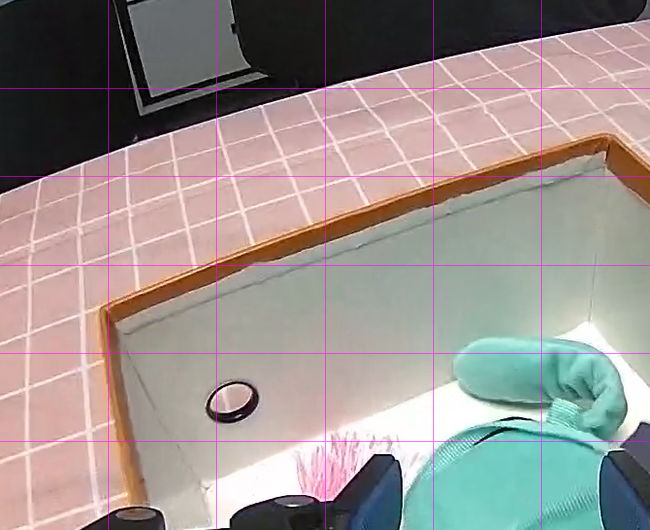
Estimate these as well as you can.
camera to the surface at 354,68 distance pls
Roughly 26.8 inches
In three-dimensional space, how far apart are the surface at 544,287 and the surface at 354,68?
Roughly 16.1 inches
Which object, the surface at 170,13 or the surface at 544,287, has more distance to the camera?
The surface at 170,13
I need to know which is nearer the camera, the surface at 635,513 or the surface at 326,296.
The surface at 635,513
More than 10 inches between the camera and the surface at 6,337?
Yep
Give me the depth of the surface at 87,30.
Roughly 23.4 inches
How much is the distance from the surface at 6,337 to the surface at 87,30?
Roughly 11.4 inches
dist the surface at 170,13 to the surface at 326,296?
Roughly 70.7 inches
